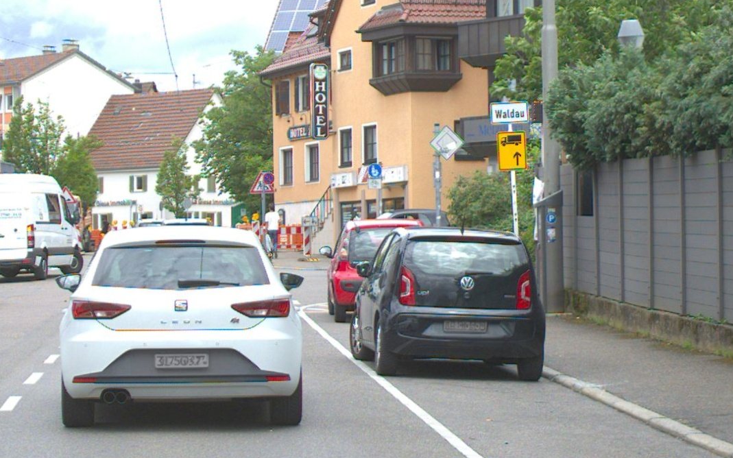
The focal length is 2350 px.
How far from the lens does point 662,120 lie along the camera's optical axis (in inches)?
1082

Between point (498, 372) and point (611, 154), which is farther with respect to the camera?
point (611, 154)

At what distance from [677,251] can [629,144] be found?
7.61ft

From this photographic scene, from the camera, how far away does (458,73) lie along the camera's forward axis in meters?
76.1

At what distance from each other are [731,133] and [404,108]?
54.1m

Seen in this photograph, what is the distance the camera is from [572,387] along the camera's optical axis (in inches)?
874

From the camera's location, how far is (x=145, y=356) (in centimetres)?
1573

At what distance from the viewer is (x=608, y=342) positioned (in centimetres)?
2757

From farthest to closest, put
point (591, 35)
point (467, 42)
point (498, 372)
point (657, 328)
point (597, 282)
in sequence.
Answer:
point (467, 42)
point (591, 35)
point (597, 282)
point (657, 328)
point (498, 372)

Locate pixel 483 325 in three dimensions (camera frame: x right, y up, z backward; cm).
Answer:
(112, -91, -2244)

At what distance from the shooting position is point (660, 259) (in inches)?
1135

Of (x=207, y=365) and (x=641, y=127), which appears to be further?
(x=641, y=127)

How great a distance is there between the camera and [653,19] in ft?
121

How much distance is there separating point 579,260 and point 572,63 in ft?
9.68

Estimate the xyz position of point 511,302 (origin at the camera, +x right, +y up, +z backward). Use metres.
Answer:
(1.38, -0.69, -22.40)

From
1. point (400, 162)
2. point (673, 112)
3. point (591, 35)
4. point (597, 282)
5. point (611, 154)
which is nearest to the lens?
point (673, 112)

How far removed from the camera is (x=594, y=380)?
22300 mm

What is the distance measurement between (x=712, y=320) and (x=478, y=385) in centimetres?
464

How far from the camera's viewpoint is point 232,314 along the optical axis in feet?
51.9

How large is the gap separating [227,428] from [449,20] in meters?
59.5

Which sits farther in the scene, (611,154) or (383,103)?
(383,103)

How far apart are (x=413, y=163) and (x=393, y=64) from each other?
3761 millimetres

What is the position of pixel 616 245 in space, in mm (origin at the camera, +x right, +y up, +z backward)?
(3344, -212, -31626)
